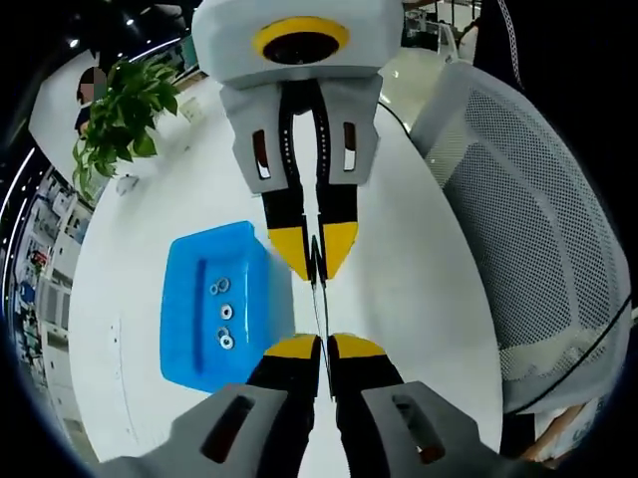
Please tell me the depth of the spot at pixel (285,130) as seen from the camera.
about 10.3 cm
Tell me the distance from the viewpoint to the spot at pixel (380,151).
about 29.3 cm
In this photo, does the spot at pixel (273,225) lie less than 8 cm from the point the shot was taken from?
nope
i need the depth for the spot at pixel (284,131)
about 10.3 cm
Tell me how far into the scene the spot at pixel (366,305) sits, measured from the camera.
about 19.8 cm
